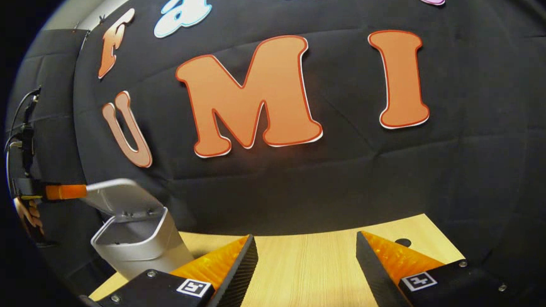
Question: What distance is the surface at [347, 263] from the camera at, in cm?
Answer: 51.5 cm

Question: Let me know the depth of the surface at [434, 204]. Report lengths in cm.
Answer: 53.6 cm

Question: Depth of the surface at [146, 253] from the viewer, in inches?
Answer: 12.1 in

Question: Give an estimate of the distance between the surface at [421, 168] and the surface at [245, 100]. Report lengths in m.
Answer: 0.576 m

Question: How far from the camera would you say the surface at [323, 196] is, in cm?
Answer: 60.1 cm

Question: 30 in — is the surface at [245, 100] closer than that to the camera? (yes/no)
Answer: yes

